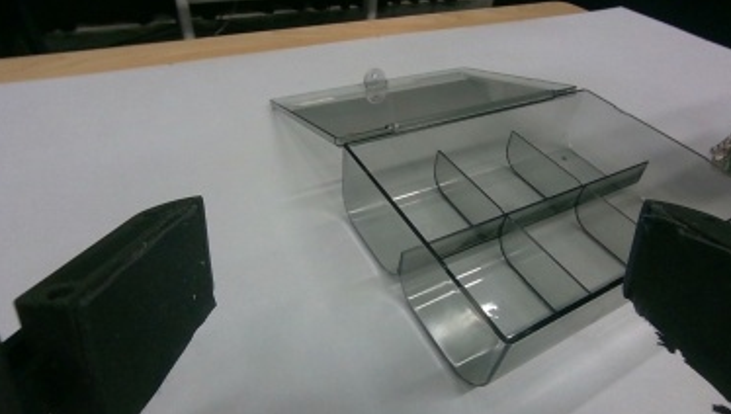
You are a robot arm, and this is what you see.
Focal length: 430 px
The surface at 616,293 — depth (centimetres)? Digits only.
16.5

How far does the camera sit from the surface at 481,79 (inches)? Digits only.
13.9

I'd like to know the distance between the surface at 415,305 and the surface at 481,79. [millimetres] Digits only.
237

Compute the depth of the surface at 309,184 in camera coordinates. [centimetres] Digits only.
25.3

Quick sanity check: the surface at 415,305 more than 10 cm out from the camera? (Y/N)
Y

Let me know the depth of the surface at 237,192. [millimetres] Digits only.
244

